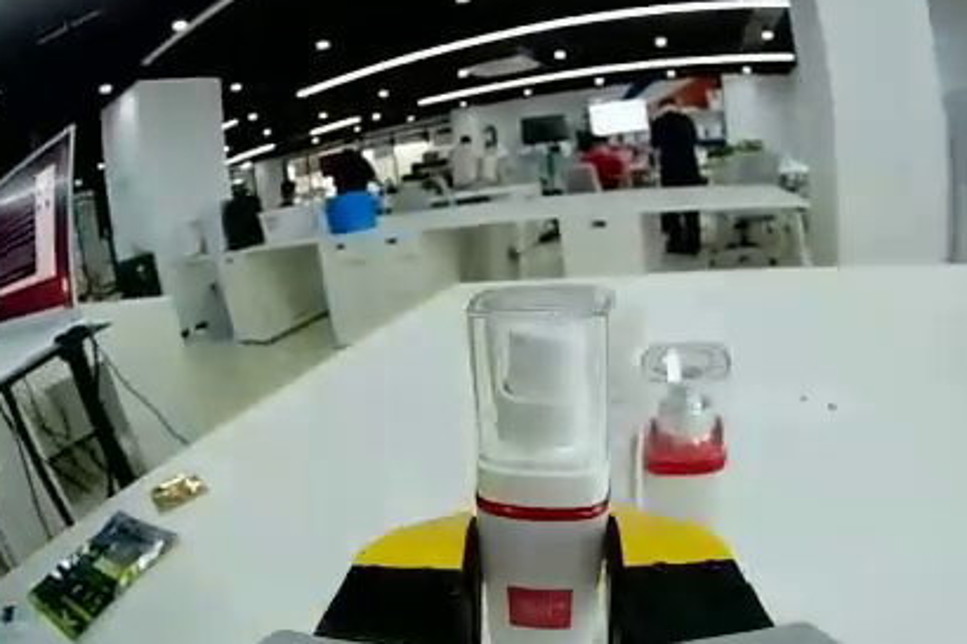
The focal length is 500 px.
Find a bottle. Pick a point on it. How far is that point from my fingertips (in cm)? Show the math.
Where the fingertips would meet: pixel (581, 502), depth ≈ 12.8 cm
Bottle: pixel (538, 338), depth ≈ 8.8 cm
Forward = object depth - fingertip depth = 8.8 - 12.8 = -4.0 cm
Right of the fingertips ≈ -1.1 cm
Down from the fingertips ≈ -4.8 cm
Distance = sqrt(forward^2 + right^2 + down^2) = sqrt((-4.0)^2 + (-1.1)^2 + (-4.8)^2) = 6.3 cm
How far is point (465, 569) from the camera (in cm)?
8.2
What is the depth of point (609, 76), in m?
5.337
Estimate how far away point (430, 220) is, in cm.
300.7
